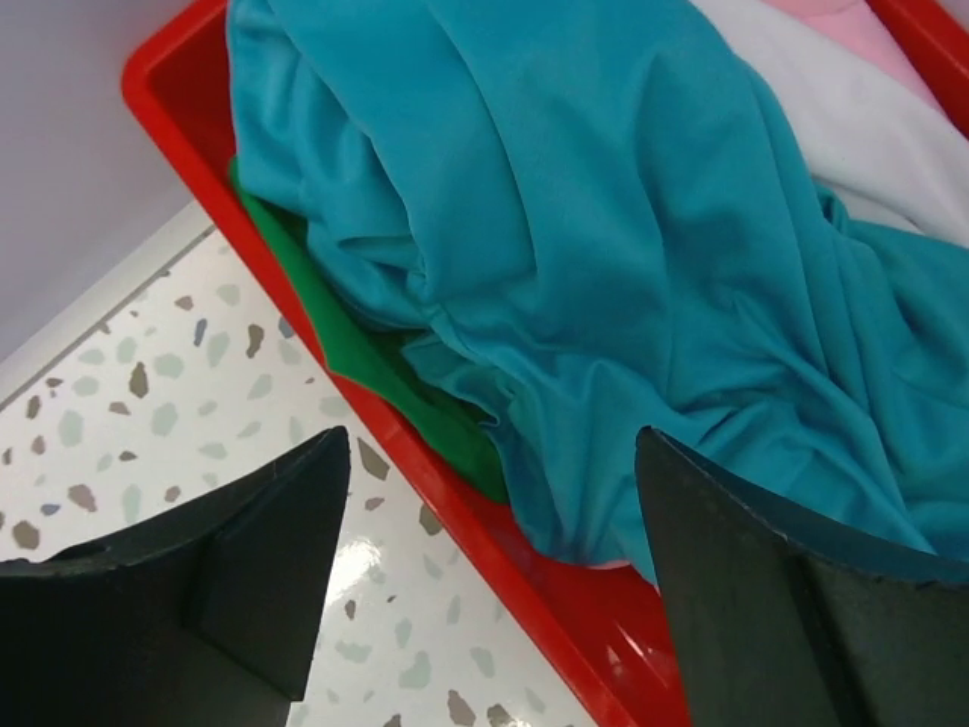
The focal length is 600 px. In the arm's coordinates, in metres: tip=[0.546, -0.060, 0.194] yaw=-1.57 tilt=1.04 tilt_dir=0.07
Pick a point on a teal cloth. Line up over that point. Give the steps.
Teal cloth: pixel (560, 188)
Spot straight below the gripper: (527, 454)
Error right in the picture ≈ 0.018 m
Error up in the picture ≈ 0.087 m
Picture right, in the arm's axes = (cos(yaw), sin(yaw)) = (cos(-1.57), sin(-1.57)) = (0.001, -1.000)
Picture up, in the arm's axes = (-sin(yaw), cos(yaw)) = (1.000, 0.001)
Move = error right × picture right + error up × picture up = 0.018 × (0.001, -1.000) + 0.087 × (1.000, 0.001) = (0.087, -0.018) m
Target = tip + move = (0.546, -0.060) + (0.087, -0.018) = (0.633, -0.078) m
Length of the move = √(0.087² + (-0.018)²) = 0.089 m
Lined up before the move (within 0.02 m)? 0.089 ≥ 0.02, so no
